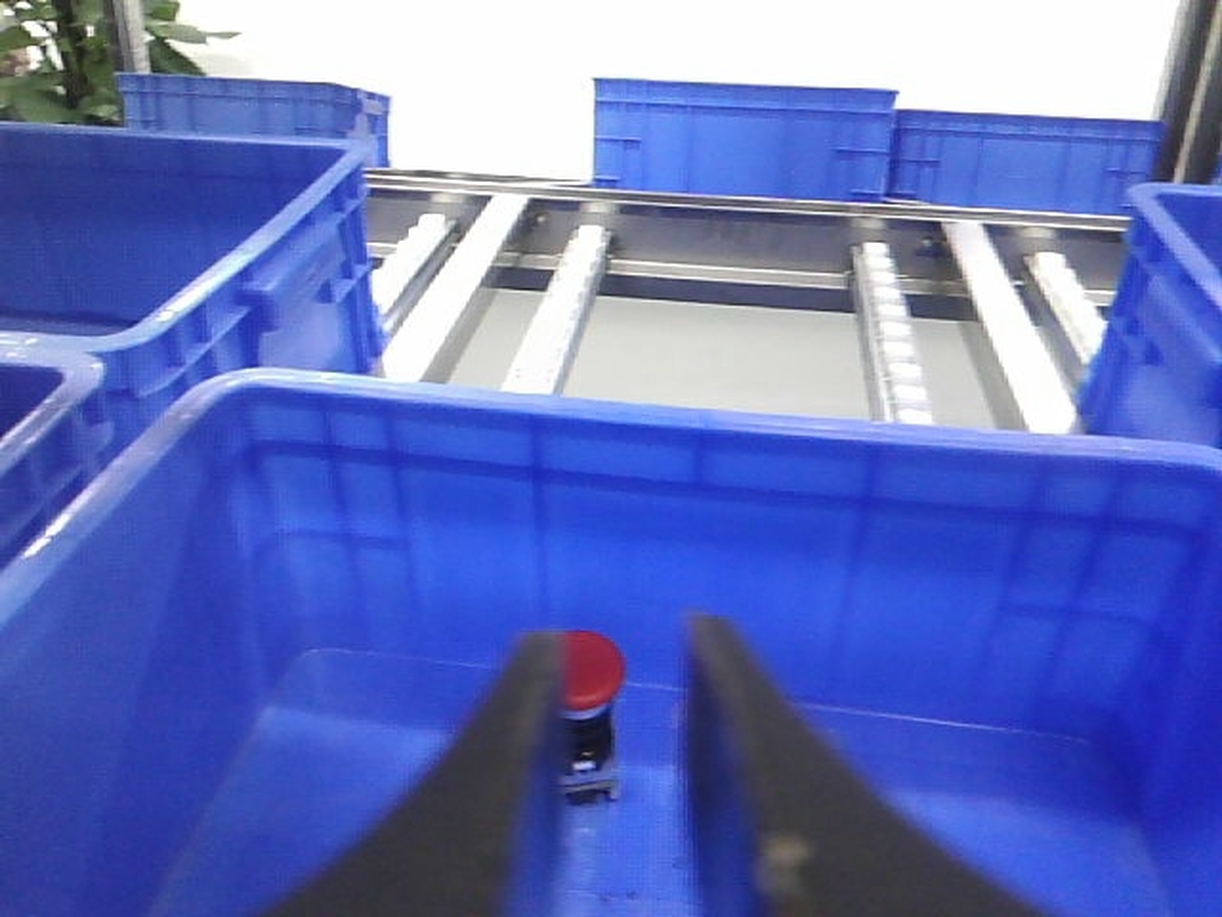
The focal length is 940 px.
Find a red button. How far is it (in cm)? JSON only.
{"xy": [596, 667], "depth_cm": 38.5}
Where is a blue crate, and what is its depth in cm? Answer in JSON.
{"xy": [277, 602], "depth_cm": 45.5}
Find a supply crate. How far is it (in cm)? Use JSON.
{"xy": [180, 258], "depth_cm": 74.4}
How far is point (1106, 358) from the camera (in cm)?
65.4
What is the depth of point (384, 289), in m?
0.882
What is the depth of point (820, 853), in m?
0.068
